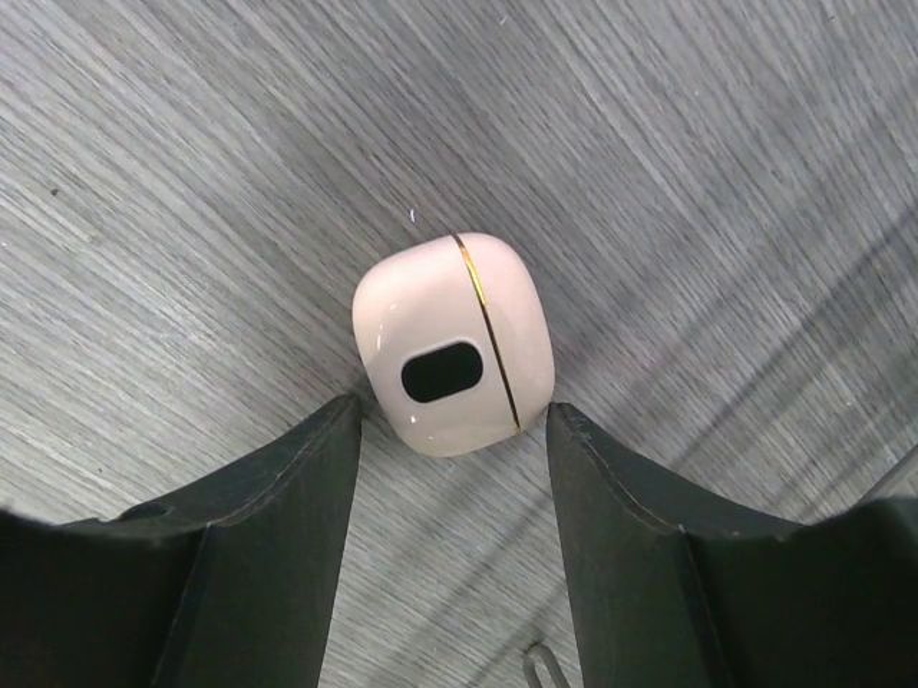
the cream charging case near (451, 330) grip opening:
4.4 centimetres
